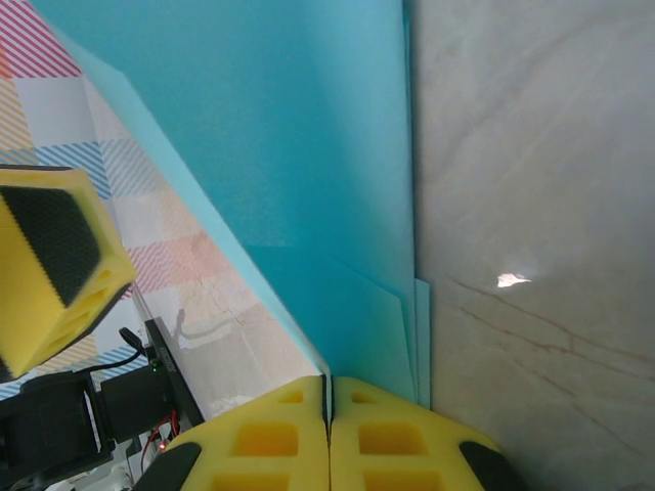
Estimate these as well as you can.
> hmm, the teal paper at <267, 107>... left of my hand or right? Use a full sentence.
To line up with the teal paper at <267, 107>, the gripper must shift left.
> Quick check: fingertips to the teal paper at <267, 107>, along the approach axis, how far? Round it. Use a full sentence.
The along-axis distance from the fingertips to the teal paper at <267, 107> works out to 1 centimetre.
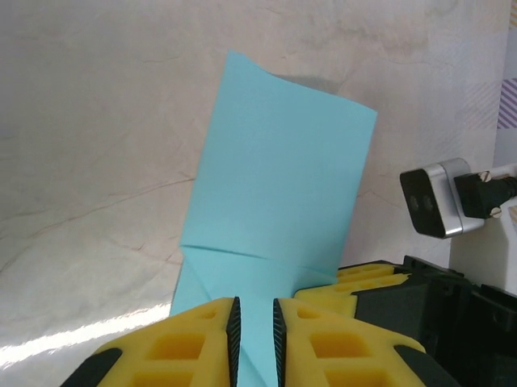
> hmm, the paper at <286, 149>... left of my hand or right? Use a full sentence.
To line up with the paper at <286, 149>, the gripper must shift right.
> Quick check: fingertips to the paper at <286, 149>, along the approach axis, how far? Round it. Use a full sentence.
The along-axis distance from the fingertips to the paper at <286, 149> works out to 11 centimetres.
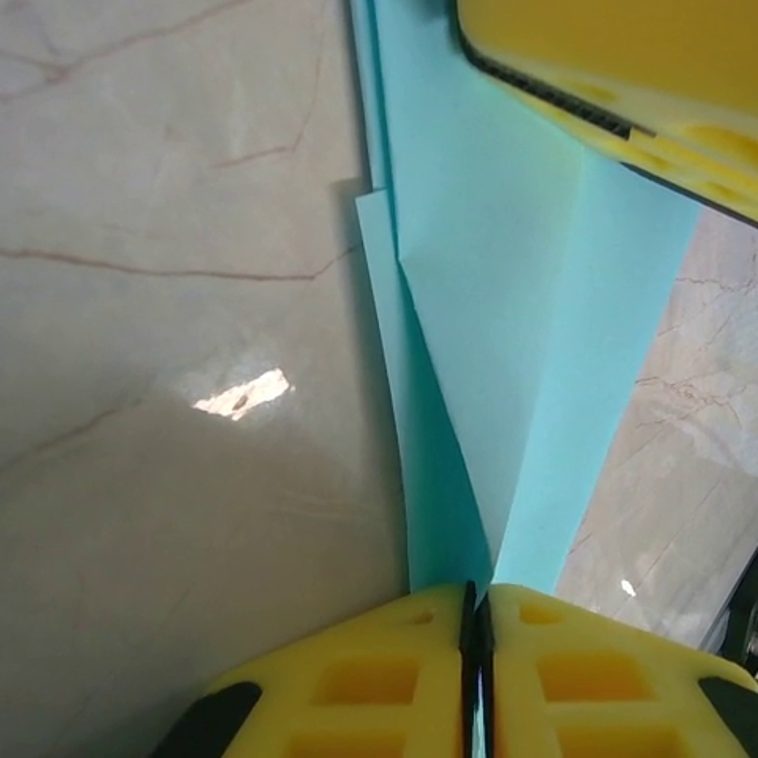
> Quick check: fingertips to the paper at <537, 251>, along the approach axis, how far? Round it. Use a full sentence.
The along-axis distance from the fingertips to the paper at <537, 251> works out to 2 centimetres.
